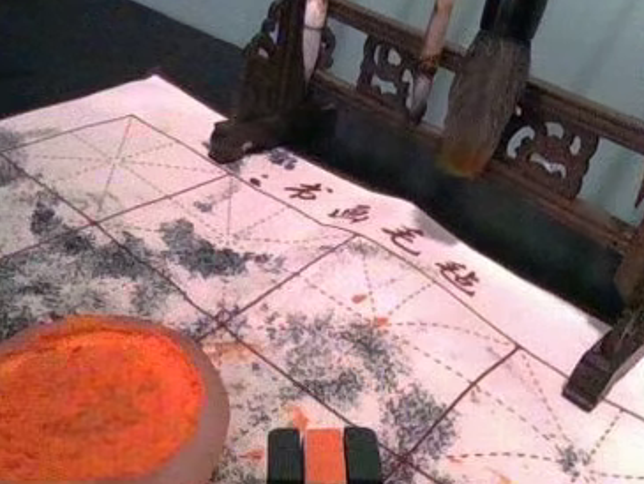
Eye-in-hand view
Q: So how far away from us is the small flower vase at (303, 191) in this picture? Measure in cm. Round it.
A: no small flower vase visible
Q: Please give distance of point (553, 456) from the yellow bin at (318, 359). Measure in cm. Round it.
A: not in frame
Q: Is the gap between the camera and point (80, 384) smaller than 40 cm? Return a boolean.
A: true
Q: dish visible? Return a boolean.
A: true
